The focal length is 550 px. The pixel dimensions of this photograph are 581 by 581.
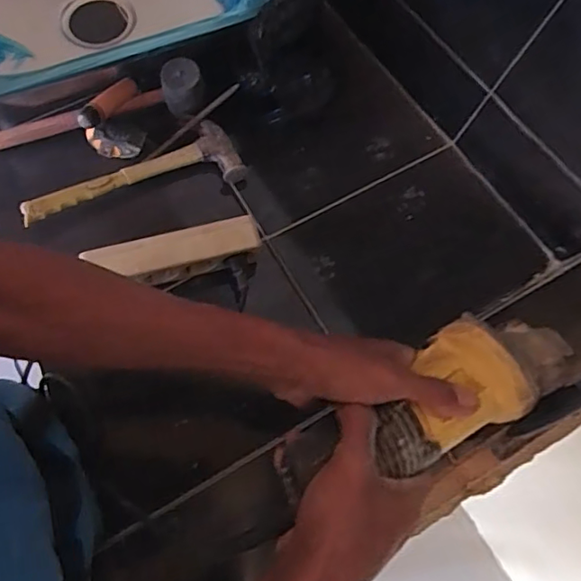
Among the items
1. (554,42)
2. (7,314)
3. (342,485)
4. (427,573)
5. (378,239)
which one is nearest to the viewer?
(7,314)

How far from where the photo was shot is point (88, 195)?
0.631 meters

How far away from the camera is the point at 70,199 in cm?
61.9

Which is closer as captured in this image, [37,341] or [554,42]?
[37,341]

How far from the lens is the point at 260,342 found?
412 mm

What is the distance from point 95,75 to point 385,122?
38.4cm

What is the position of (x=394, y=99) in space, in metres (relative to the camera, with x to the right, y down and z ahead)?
(0.133, -0.252, 0.711)

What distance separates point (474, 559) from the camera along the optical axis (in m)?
1.492

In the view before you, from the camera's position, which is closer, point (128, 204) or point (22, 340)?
point (22, 340)

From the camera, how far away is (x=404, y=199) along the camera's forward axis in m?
0.721

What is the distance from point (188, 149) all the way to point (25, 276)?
0.392 m

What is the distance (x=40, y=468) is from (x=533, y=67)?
60.0cm

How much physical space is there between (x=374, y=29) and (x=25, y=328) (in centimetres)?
68.1

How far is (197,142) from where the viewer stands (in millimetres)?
678

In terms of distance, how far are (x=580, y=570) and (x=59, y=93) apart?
48.94 inches

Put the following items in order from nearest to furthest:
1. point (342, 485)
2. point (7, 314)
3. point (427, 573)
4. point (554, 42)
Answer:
point (7, 314)
point (342, 485)
point (554, 42)
point (427, 573)

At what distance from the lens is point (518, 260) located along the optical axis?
72.3 cm

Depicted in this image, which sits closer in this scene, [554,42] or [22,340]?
[22,340]

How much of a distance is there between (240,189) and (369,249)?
0.584ft

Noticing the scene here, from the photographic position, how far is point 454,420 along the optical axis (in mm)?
451

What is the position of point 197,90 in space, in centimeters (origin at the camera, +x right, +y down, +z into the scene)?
(-12.0, -26.2, 66.8)

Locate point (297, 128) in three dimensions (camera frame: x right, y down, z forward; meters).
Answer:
(0.008, -0.215, 0.701)

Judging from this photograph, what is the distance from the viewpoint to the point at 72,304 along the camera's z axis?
34.4 cm
